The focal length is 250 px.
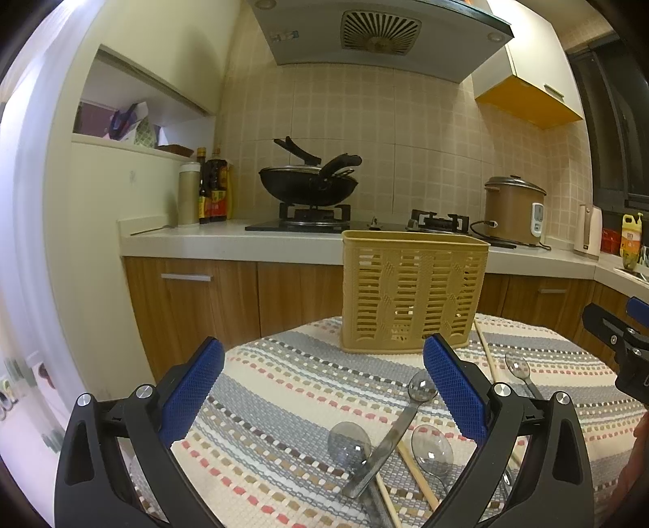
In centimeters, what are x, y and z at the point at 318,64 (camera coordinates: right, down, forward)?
(-2.6, -94.3, 86.5)

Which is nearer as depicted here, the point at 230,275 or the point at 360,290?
the point at 360,290

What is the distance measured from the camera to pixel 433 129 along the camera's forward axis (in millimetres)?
925

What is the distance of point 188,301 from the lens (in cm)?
53.3

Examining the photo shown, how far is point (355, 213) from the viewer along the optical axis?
1.041 m

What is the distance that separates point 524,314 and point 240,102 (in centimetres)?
136.2

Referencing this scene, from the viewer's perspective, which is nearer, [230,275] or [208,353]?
[208,353]

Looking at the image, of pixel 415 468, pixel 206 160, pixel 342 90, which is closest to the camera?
pixel 415 468

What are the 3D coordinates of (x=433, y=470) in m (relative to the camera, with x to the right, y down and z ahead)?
(0.085, 0.157, 0.134)

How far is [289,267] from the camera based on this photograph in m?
0.500

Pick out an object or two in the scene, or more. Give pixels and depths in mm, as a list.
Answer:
- tan slotted utensil basket (412, 291): 276 mm
- striped cloth (284, 390): 237 mm
- black wok (308, 185): 642 mm

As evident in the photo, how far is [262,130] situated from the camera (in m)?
0.958

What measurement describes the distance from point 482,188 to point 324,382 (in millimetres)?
1170

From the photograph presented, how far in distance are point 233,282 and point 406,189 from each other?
0.830 m

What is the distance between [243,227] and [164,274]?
24.9 centimetres

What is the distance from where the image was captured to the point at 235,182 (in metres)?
1.020

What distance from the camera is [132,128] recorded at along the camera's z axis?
0.570 metres

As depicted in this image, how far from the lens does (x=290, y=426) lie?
191mm
